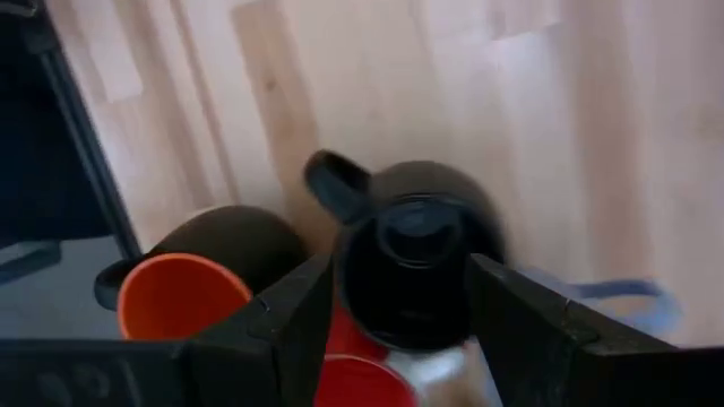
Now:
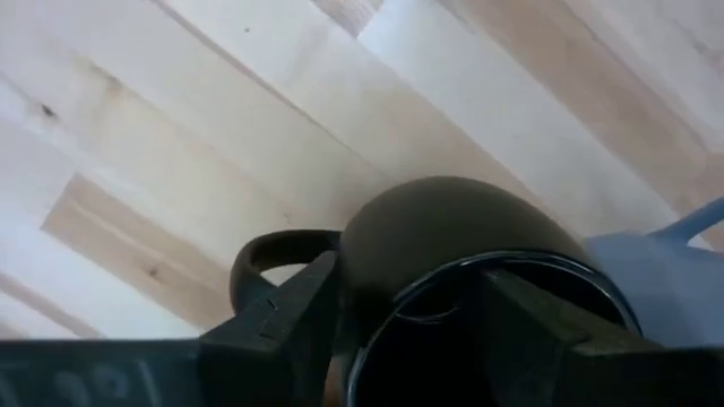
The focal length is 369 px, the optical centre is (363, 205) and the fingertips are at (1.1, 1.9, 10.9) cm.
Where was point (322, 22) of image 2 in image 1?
[479, 20]
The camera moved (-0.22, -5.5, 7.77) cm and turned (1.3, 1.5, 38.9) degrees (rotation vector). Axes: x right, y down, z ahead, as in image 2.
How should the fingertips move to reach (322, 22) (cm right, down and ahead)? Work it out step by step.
In image 1: (479, 20)
Lens distortion: small, but the parallax is too slight for a reliable depth
Depth: about 17.7 cm
Right of the camera = (x - centre x) * depth / focal length = (322 - 363) * 17.7 / 369 = -2.0 cm
Down from the camera = (y - centre y) * depth / focal length = (22 - 205) * 17.7 / 369 = -8.8 cm
Offset = (right, down, depth) - fingertips = (-2.0, -8.8, 17.7) - (1.1, 1.9, 10.9) = (-3.1, -10.7, 6.8) cm
Between the fingers? no
